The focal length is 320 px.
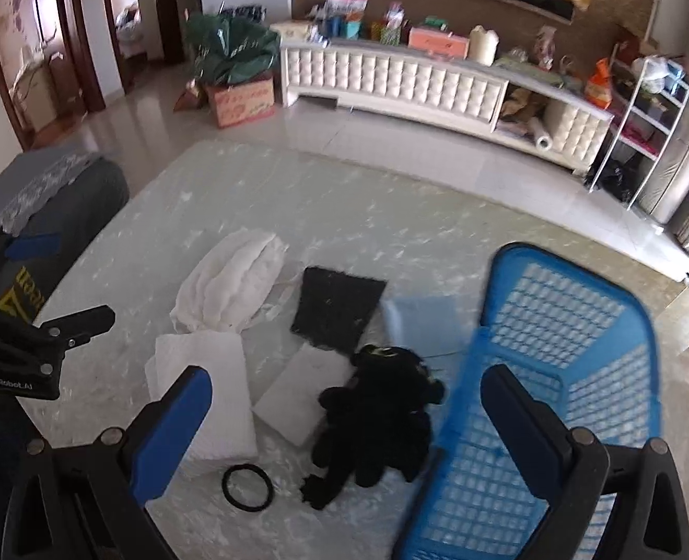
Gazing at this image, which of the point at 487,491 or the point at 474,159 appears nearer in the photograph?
the point at 487,491

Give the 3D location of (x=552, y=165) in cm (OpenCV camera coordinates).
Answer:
(107.1, -58.5, 131.7)

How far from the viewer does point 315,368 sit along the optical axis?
0.271 meters

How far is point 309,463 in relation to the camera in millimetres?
237

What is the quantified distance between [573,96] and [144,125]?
231.7 cm

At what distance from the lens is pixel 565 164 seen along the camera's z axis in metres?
1.272

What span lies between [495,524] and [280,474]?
192 millimetres

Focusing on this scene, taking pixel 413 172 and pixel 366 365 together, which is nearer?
pixel 366 365

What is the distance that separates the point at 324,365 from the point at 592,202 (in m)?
1.582

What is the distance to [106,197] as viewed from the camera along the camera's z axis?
56.9cm

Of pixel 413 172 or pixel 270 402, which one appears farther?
pixel 413 172

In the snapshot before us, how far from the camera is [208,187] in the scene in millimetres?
446

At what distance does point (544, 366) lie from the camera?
0.885 ft

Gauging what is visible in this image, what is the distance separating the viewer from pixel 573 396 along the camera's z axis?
24.8 centimetres

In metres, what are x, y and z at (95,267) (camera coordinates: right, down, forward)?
(-0.350, -0.016, 0.351)

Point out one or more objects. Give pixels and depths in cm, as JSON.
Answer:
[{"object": "empty blue basket", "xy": [580, 336], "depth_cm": 23.1}]

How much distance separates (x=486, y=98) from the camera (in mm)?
1185

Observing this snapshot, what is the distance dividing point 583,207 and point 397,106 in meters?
1.011
